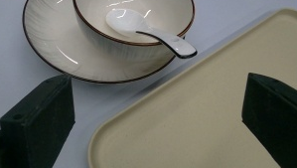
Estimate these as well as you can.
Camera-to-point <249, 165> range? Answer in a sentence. Seen from the camera, point <249, 165> lies at a depth of 22 cm.
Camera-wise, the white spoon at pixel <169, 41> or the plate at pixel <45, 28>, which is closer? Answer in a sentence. Depth-wise, of the white spoon at pixel <169, 41> and the plate at pixel <45, 28>, the nearer is the white spoon.
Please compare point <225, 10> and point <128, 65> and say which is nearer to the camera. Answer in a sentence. For point <225, 10> versus point <128, 65>, closer to the camera is point <128, 65>.
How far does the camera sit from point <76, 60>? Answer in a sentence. Relative to the camera, point <76, 60> sits at a depth of 22 cm.
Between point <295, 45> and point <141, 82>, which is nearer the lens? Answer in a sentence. Comparing point <141, 82> and point <295, 45>, the smaller distance from the camera belongs to point <141, 82>.
